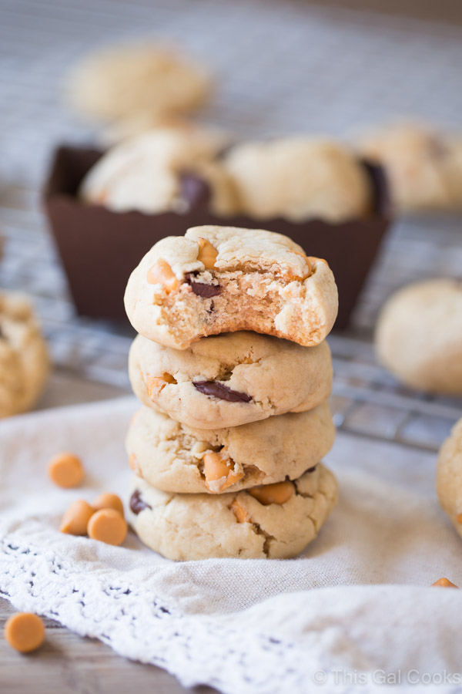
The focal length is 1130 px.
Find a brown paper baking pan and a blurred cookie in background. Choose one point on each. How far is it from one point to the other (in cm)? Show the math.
Brown paper baking pan: pixel (133, 236), depth: about 43.0 cm
Blurred cookie in background: pixel (161, 174), depth: about 44.8 cm
Gap across the image: about 2.8 cm
Depth gap = 44.8 - 43.0 = 1.8 cm
Straight-line distance = sqrt(gap across the image^2 + depth gap^2) = sqrt(2.8^2 + 1.8^2) = 3.3 cm
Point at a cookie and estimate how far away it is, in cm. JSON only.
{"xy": [231, 288], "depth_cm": 30.0}
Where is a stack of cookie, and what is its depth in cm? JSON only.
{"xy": [231, 395], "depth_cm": 30.5}
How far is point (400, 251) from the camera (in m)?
0.54
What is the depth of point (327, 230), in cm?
43.0
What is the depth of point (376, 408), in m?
0.42
